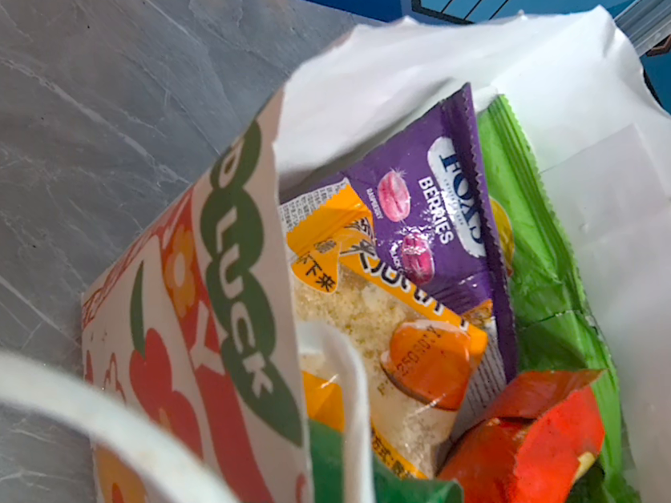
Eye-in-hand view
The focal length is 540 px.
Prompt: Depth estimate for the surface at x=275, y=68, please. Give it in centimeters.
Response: The distance from the camera to the surface at x=275, y=68 is 48.8 centimeters.

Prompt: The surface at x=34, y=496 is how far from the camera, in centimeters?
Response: From where the picture was taken, the surface at x=34, y=496 is about 27.5 centimeters away.

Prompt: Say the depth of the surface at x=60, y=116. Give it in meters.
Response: Relative to the camera, the surface at x=60, y=116 sits at a depth of 0.364 meters.

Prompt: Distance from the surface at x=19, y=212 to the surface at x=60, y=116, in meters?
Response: The distance from the surface at x=60, y=116 to the surface at x=19, y=212 is 0.076 meters.

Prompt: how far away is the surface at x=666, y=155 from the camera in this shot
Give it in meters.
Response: The z-distance from the camera to the surface at x=666, y=155 is 0.202 meters.

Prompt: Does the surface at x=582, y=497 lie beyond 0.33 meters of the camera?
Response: no

